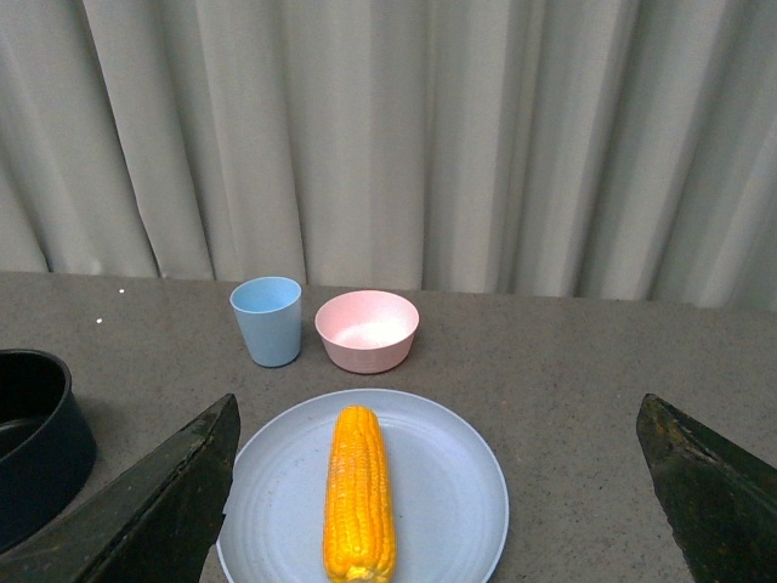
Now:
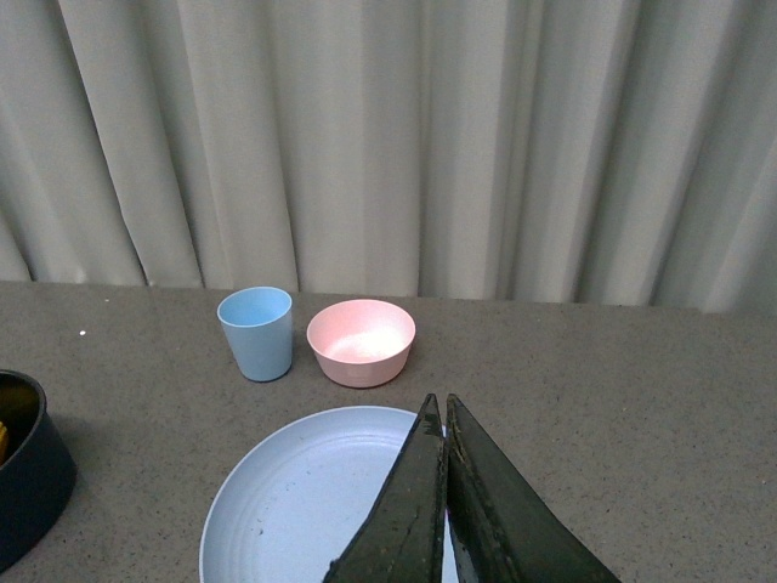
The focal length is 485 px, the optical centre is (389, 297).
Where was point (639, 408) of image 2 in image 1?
[633, 395]
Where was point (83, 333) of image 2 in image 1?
[99, 321]
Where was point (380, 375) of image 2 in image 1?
[385, 362]
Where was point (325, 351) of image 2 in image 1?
[333, 338]
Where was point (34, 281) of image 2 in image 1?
[51, 272]
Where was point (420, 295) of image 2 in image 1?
[424, 288]
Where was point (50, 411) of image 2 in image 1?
[73, 391]
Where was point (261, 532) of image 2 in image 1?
[272, 503]
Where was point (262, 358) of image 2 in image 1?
[272, 344]
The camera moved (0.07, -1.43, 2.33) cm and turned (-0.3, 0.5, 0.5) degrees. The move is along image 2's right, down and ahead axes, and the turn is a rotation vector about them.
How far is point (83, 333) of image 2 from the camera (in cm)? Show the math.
Match in image 1: (99, 321)
Lens distortion: small
With the camera's turn undone = (99, 321) rotated by (0.3, -0.5, -0.5) degrees = (94, 321)
Shift in y = 321 - 333 = -12 px
Pixels from centre = 321 - 297 = 24 px
Depth = (focal length * move down - pixels from centre * move ahead) / shift = (485 * (-1.43) - 24 * 2.33) / (-12) = (-693.55 - 55.92) / (-12) = -749.47 / (-12) = 62.5 cm
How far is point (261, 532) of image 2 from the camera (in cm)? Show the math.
Match in image 1: (272, 503)
Lens distortion: small
With the camera's turn undone = (272, 503) rotated by (0.3, -0.5, -0.5) degrees = (270, 501)
Shift in y = 501 - 532 = -31 px
Pixels from centre = 501 - 297 = 204 px
Depth = (focal length * move down - pixels from centre * move ahead) / shift = (485 * (-1.43) - 204 * 2.33) / (-31) = (-693.55 - 475.32) / (-31) = -1168.87 / (-31) = 37.7 cm
